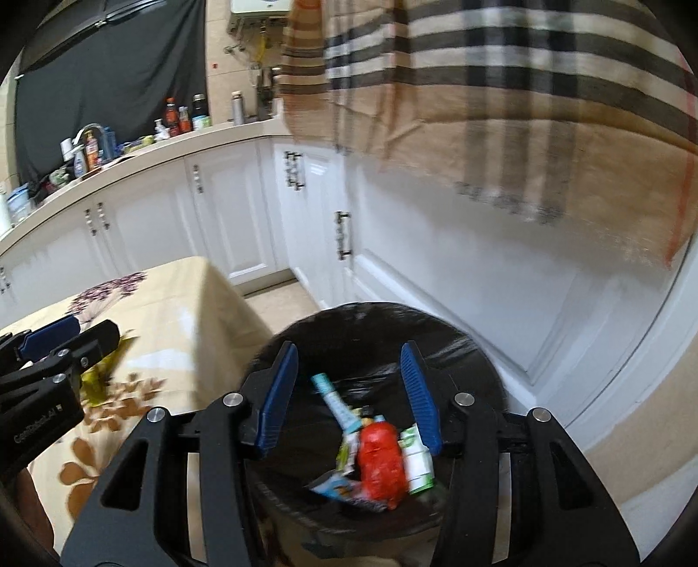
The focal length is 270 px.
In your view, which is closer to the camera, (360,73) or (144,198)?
(360,73)

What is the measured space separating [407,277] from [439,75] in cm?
32.6

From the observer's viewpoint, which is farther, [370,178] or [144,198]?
[144,198]

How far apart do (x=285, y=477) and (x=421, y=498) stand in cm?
14.7

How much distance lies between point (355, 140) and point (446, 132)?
165 millimetres

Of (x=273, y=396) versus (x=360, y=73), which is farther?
(x=360, y=73)

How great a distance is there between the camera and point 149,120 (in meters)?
0.990

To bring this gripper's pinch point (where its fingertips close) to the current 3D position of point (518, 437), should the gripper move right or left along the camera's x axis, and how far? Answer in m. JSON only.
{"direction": "right", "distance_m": 0.050}

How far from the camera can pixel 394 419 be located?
0.307 metres

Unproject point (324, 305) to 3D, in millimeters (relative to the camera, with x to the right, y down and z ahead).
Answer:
(-91, 86, 956)

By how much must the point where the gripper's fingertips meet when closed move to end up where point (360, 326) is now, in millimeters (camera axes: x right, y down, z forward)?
(12, 22, 217)

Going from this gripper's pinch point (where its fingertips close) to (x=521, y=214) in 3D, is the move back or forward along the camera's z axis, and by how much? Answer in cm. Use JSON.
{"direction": "forward", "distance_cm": 6.3}

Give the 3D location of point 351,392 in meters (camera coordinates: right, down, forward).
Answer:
(0.002, 0.151, 0.344)

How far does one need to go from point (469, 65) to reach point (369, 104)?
0.511 ft

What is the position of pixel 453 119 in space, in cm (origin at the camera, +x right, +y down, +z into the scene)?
(9.6, -15.1, 20.6)

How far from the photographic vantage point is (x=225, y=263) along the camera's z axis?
3.645 ft

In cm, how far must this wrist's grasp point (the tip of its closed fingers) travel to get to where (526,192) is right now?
18.9

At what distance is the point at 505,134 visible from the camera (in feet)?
0.556

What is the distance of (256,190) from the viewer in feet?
3.329

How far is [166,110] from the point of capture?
40.17 inches

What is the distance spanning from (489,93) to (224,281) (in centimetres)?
37.8

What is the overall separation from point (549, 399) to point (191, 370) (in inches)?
15.36

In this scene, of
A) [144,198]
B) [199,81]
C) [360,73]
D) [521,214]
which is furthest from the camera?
[199,81]

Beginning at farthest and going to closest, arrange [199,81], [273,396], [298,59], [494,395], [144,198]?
[199,81] > [144,198] > [298,59] > [494,395] > [273,396]

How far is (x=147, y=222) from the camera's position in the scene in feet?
2.711

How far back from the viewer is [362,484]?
9.12 inches

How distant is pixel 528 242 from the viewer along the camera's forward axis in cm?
23.5
